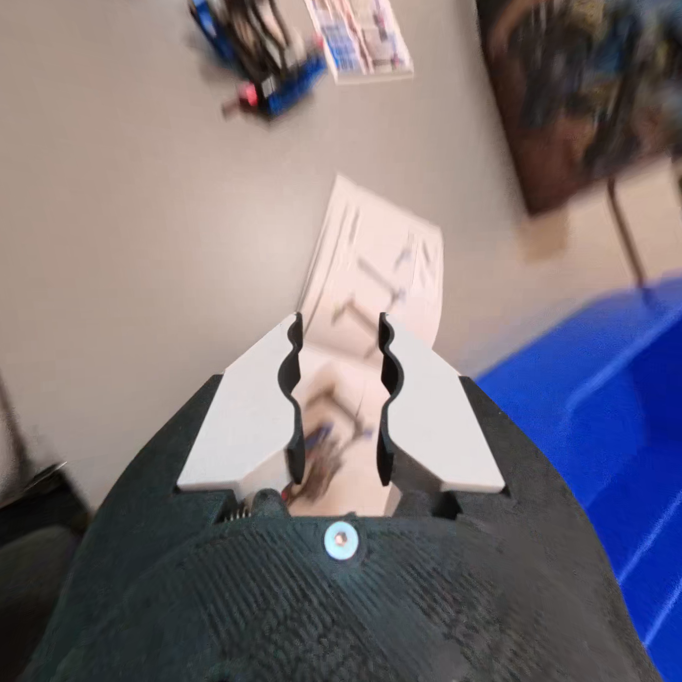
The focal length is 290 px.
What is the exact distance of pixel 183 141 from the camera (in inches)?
7.37

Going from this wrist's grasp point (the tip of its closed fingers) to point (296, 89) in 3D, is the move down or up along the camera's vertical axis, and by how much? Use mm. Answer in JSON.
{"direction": "up", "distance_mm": 165}

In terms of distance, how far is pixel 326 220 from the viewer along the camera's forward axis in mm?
218

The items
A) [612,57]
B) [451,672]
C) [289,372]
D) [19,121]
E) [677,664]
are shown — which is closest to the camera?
[451,672]

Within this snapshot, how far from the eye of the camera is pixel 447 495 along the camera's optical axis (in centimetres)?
6.3

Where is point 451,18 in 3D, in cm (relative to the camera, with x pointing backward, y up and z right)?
(-28.1, 31.6, 10.8)

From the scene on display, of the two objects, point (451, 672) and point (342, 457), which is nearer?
point (451, 672)

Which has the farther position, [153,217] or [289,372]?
[153,217]

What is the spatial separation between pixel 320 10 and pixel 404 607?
0.358m

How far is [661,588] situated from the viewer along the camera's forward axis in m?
0.220

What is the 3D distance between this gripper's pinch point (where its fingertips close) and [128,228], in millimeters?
141

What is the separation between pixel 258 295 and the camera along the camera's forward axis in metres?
0.199

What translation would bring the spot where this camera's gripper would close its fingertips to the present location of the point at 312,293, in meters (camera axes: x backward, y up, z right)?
(-0.039, 0.018, -0.019)

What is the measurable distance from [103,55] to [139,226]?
10.5 centimetres

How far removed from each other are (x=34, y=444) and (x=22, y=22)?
0.771 feet

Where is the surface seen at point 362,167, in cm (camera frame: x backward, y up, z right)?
(-23.5, 14.3, 1.7)

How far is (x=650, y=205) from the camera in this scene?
39.2cm

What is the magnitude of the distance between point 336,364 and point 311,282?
0.059 meters

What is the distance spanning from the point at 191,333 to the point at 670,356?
0.469 m

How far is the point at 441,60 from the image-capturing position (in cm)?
27.3

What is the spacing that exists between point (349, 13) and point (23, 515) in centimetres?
46.8

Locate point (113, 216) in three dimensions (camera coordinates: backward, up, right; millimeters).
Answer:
(-171, 74, -136)

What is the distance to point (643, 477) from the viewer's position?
0.998 ft

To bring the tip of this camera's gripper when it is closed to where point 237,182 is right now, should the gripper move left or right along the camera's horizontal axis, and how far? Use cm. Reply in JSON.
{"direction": "left", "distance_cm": 7.2}

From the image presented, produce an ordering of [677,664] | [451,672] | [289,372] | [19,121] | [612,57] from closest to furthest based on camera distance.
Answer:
[451,672]
[289,372]
[19,121]
[677,664]
[612,57]

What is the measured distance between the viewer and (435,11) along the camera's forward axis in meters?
0.274

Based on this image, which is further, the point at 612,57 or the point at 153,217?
the point at 612,57
